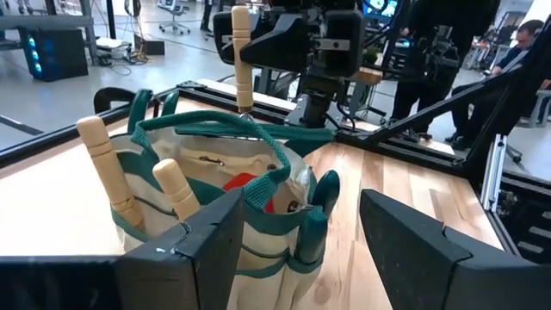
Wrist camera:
Estimate depth: point (x=351, y=282).
[1] 0.7 m
[2] 0.5 m
[3] 1.0 m
[4] 0.3 m
-> 4
what depth is point (x=83, y=38) at
[1] 3.2 m
[2] 6.3 m
-> 1
In this photo, does point (x=55, y=105) lie less than 5.1 m from the point the shot was taken from?
[1] Yes
[2] No
-> 1
How much distance separates the camera from point (x=139, y=15)?
[1] 23.2 m
[2] 51.0 m
[3] 10.6 m
[4] 4.8 m
-> 4
